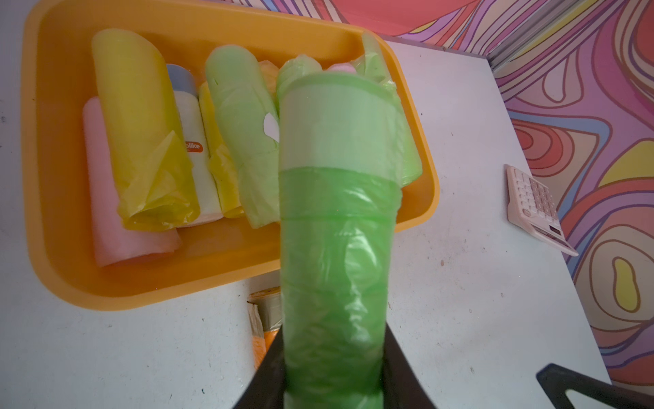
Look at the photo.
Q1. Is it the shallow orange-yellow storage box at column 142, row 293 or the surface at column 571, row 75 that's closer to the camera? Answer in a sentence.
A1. Of the surface at column 571, row 75 and the shallow orange-yellow storage box at column 142, row 293, the one nearer the lens is the shallow orange-yellow storage box at column 142, row 293.

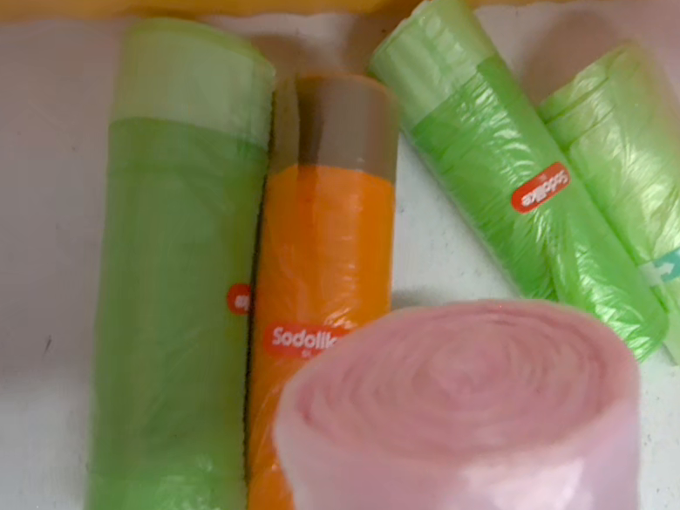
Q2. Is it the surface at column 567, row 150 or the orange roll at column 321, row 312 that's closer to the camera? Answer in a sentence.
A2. Of the orange roll at column 321, row 312 and the surface at column 567, row 150, the one nearer the lens is the orange roll at column 321, row 312.

